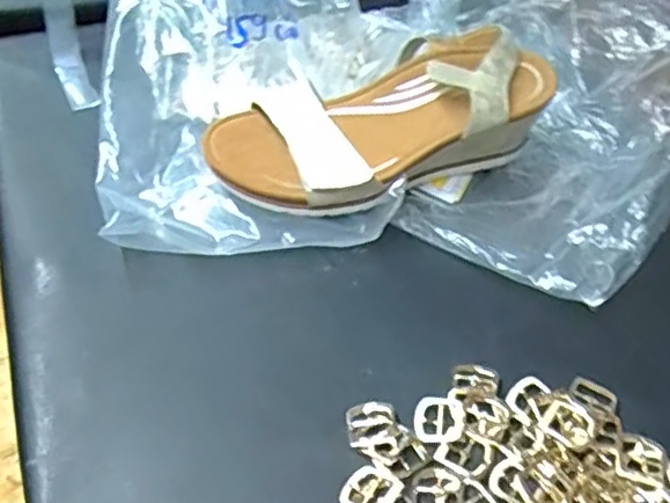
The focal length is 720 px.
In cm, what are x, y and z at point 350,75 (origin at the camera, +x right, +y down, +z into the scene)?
(1.1, -13.2, 54.4)

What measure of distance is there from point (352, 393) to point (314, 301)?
0.07 metres

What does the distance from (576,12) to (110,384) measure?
17.01 inches

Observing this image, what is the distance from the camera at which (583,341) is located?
42.0 centimetres

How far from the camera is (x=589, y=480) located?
35.9 centimetres

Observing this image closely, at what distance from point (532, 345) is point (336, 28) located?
28.3 cm

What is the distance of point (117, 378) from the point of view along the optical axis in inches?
15.92

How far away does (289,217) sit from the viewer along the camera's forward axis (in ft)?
1.56

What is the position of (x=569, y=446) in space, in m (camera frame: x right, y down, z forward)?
(0.122, 0.101, 0.373)

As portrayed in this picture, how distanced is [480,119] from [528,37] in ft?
0.55

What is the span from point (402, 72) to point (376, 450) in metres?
0.25

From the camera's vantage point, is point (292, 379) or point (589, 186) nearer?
point (292, 379)

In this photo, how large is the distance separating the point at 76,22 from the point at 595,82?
16.36 inches

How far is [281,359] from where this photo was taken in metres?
0.42

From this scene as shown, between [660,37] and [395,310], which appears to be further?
[660,37]

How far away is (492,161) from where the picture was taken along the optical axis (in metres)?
0.52

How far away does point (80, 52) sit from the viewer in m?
0.59

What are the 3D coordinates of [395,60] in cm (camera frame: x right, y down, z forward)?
(4.3, -13.6, 51.5)

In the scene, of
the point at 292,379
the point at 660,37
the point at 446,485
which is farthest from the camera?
the point at 660,37

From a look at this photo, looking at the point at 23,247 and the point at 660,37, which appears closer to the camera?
the point at 23,247

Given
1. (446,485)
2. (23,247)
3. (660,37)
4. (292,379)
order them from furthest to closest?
(660,37), (23,247), (292,379), (446,485)

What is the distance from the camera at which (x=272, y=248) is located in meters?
0.47

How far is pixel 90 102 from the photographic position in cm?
55.8
